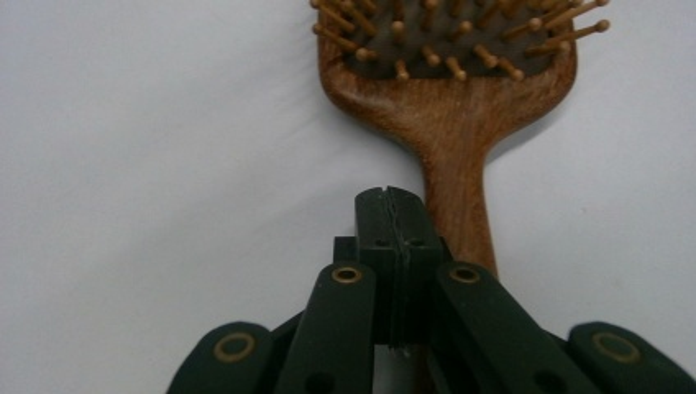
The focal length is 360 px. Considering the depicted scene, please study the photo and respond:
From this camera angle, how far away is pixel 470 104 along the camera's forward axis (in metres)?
0.107

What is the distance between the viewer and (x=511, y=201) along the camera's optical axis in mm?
114

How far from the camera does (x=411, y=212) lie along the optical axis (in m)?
0.083

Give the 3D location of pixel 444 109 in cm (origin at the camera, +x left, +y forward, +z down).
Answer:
(-2.9, 10.8, -2.7)

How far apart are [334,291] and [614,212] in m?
0.098

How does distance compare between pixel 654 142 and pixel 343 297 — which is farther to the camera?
pixel 654 142

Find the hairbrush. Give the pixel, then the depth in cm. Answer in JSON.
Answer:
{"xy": [453, 107], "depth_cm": 10.8}

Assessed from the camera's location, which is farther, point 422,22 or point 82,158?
point 82,158

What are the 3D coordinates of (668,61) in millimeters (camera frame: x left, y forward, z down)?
(-111, 123, -47)

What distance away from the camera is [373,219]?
0.272 ft

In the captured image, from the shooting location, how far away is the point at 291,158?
0.401ft

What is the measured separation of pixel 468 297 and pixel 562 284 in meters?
0.060

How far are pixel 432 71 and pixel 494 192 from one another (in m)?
0.043

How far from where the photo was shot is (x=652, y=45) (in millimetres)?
125

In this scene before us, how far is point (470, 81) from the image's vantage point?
0.108 m

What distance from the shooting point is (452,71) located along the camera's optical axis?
0.103m

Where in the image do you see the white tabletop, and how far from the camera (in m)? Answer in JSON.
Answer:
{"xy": [140, 164], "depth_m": 0.125}

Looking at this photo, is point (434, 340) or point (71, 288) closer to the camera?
point (434, 340)

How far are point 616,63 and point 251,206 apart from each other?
0.136 metres
